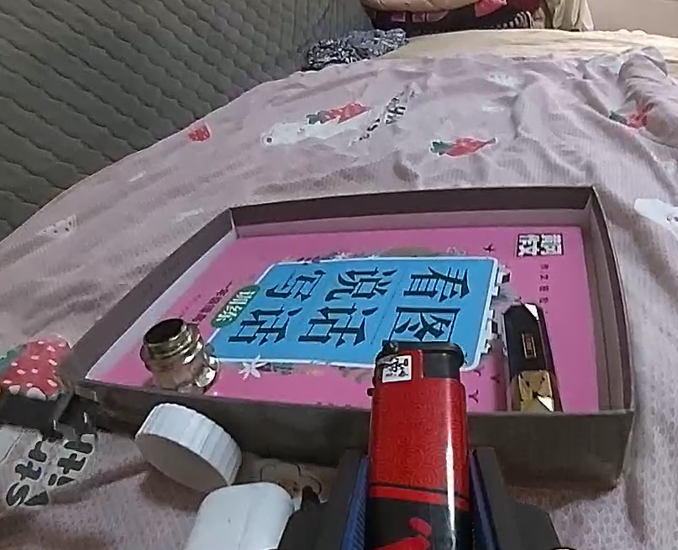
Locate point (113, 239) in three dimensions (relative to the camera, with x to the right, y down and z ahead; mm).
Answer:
(-245, -42, 519)

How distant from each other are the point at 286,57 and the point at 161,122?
21.09 inches

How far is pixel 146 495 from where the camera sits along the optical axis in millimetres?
227

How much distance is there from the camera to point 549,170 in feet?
1.51

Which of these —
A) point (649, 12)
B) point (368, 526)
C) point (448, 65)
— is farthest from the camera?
point (649, 12)

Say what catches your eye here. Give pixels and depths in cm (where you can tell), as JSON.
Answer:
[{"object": "white earbud case", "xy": [237, 535], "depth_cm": 18.0}, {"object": "shallow grey box", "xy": [619, 316], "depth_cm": 21.0}, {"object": "white cap", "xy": [191, 434], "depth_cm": 20.9}, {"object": "pink book", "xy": [392, 283], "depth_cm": 32.8}, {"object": "small metal jar", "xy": [178, 354], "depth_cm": 26.6}, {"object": "grey quilted headboard", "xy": [6, 39]}]

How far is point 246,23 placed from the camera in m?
1.24

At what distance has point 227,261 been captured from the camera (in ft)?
1.38

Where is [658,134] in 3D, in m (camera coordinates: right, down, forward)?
(0.353, -0.171, 0.491)

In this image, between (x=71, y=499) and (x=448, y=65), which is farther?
(x=448, y=65)

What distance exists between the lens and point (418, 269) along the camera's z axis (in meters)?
0.34

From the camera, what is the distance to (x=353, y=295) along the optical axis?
32.4 centimetres

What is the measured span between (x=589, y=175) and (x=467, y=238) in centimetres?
16.0

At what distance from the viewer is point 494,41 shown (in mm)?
1382

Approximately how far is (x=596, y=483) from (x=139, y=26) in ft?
3.65

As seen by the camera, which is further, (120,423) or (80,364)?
(80,364)

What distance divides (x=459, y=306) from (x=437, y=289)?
0.077 feet

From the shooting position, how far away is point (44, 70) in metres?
0.75
